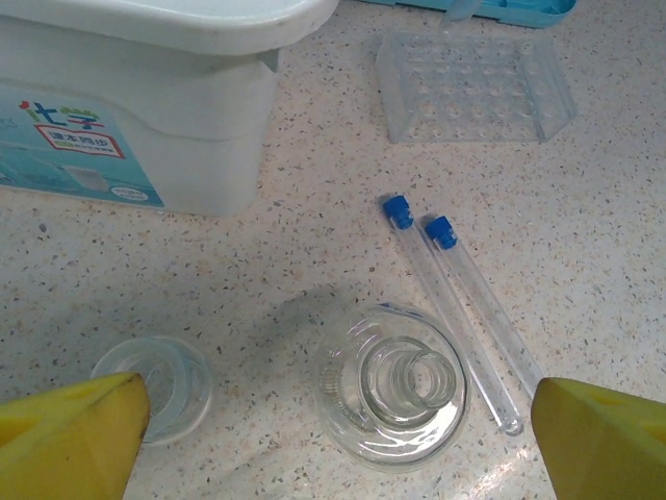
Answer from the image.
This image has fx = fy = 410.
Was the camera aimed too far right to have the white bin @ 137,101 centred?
Yes.
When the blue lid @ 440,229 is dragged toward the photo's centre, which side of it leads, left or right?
Left.
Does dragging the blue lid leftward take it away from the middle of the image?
No.
